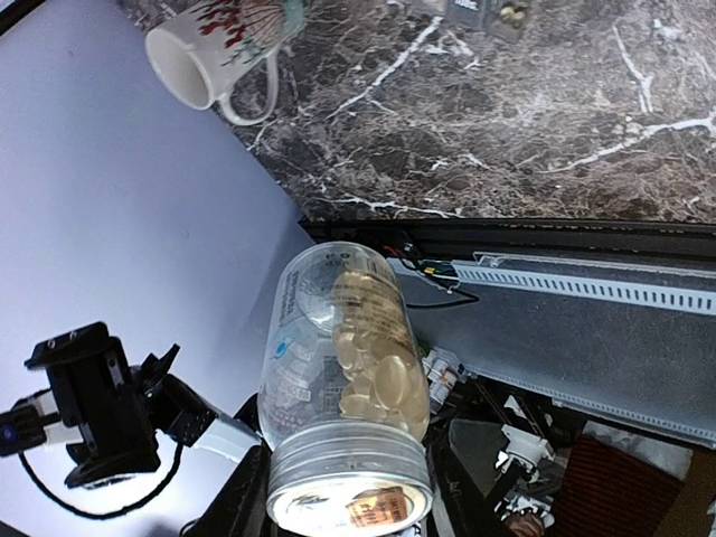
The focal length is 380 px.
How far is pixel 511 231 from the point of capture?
41.4cm

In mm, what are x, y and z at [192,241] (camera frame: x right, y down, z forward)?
(-287, -52, 673)

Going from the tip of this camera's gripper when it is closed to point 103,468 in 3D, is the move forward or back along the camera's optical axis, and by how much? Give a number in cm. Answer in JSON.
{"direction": "forward", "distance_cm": 9.9}

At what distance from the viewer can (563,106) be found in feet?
0.831

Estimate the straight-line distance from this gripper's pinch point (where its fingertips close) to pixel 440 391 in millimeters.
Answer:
836

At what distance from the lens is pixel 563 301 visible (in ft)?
1.455

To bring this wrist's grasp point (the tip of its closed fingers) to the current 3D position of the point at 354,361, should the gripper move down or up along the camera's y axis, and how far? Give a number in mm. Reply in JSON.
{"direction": "up", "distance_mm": 30}

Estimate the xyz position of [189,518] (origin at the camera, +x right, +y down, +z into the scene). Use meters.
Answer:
(-0.356, 0.562, 0.688)

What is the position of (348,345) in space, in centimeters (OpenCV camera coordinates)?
(0.0, 1.9, 9.5)

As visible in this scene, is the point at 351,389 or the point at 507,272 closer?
the point at 351,389

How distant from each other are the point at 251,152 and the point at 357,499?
674 mm

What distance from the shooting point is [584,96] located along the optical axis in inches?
9.16

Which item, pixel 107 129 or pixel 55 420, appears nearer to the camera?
pixel 55 420

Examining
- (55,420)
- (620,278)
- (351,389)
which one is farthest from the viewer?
(620,278)

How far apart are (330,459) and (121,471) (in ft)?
0.722

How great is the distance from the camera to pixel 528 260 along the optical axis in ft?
1.392

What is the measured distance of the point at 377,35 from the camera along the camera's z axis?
307 millimetres

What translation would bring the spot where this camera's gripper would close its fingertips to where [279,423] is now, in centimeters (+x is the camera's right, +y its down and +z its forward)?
(-1.7, -1.5, -0.7)

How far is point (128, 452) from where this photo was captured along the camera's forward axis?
0.225 m

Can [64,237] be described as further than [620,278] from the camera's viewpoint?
Yes

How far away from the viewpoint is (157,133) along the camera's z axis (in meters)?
0.609

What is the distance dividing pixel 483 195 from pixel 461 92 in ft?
0.422

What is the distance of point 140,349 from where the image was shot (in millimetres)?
630

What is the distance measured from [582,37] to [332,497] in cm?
29.5

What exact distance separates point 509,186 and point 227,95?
0.951 feet

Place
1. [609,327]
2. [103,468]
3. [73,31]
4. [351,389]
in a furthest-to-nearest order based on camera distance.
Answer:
1. [73,31]
2. [609,327]
3. [103,468]
4. [351,389]

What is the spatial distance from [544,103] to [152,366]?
44.5cm
